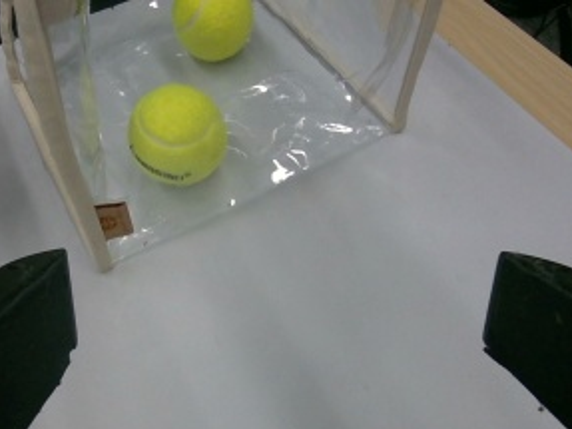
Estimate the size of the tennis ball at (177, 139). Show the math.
Real size ≈ 6.4 cm
Opposite edges: (177, 84), (177, 184)
Size in pixels = 184 - 84 = 100 px
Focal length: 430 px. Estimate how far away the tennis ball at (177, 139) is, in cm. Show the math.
Distance = focal length * real size / size in pixels = 430 * 6.4 / 100 = 27.5 cm
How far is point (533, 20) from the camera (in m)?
1.36
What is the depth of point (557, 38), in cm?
132.1
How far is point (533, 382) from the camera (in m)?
0.08
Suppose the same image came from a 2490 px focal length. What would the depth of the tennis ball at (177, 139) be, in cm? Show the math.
Distance = focal length * real size / size in pixels = 2490 * 6.4 / 100 = 159.4 cm
